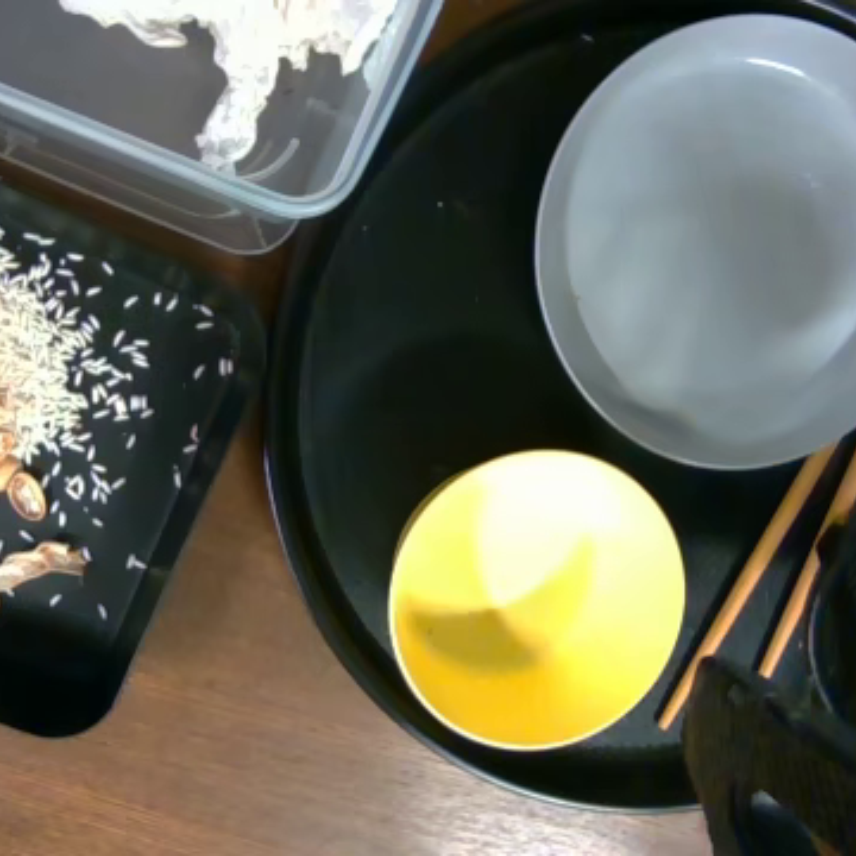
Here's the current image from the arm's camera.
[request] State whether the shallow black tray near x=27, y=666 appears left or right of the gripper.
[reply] The shallow black tray near x=27, y=666? left.
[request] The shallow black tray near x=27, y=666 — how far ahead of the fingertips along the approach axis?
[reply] Approximately 6.9 inches.
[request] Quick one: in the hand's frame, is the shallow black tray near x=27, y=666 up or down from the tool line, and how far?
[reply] Go 6.3 inches down.
